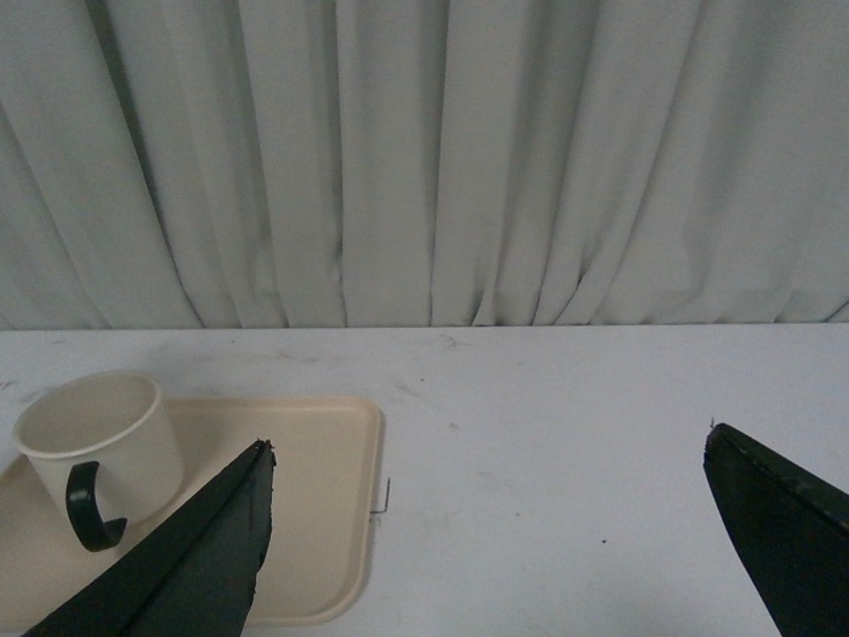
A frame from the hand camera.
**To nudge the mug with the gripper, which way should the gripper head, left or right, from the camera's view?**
Left.

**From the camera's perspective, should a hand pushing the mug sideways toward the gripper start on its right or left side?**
Left.

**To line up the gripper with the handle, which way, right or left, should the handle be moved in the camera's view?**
Right.

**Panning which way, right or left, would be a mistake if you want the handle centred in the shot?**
Right.

